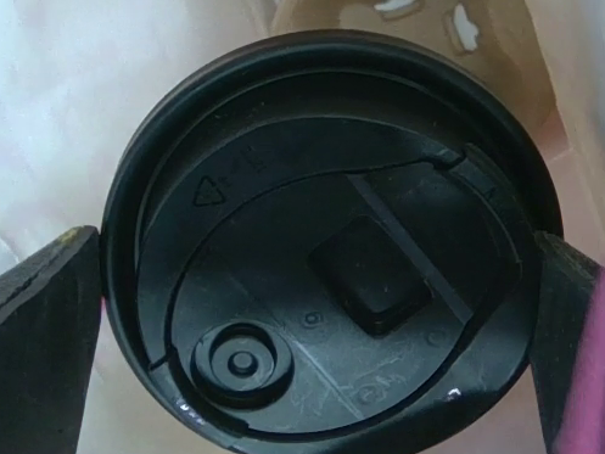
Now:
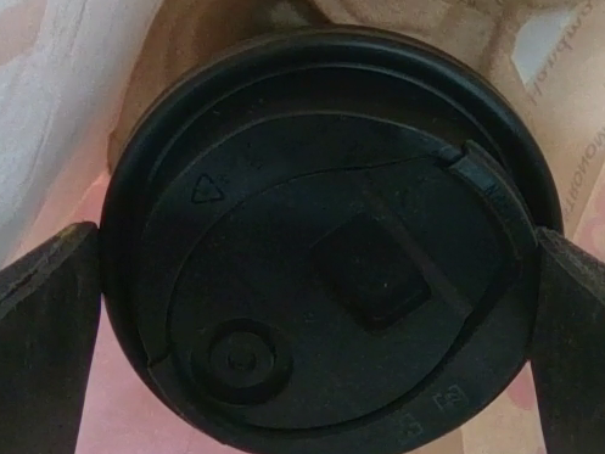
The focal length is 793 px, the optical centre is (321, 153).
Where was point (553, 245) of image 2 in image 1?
on the gripper
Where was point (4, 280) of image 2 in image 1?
on the gripper
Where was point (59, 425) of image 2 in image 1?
on the gripper
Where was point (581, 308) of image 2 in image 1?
on the gripper
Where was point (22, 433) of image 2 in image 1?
on the gripper
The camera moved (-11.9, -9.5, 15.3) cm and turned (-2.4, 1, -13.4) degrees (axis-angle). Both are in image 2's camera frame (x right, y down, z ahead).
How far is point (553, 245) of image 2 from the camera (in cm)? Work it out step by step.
Match in image 1: it moves with the camera, so can't triangulate
Depth by eye ≈ 13.4 cm
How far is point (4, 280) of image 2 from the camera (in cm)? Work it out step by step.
Match in image 1: it moves with the camera, so can't triangulate
Depth by eye ≈ 11.4 cm
